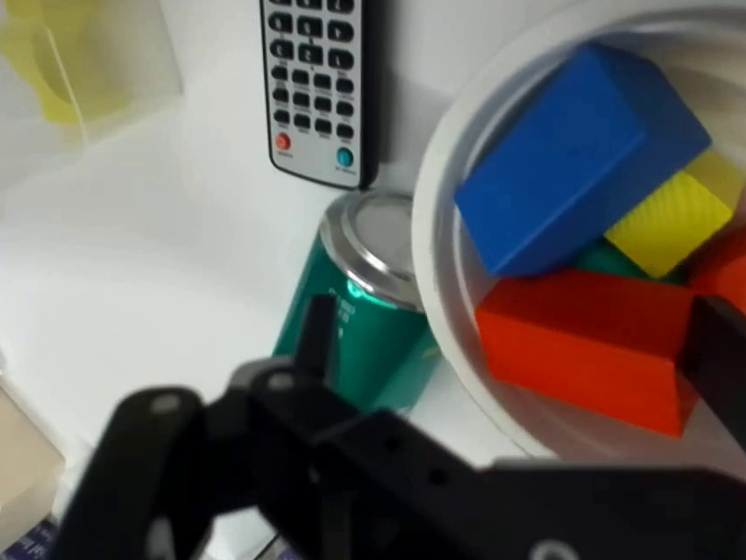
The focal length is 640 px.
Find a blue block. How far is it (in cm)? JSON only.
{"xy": [608, 132], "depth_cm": 14.8}
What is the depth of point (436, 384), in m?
0.296
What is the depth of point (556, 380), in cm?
17.5
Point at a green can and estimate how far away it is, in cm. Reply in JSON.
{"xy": [359, 260], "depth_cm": 21.6}
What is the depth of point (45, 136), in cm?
24.9
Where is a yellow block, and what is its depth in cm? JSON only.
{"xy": [686, 210], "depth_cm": 17.2}
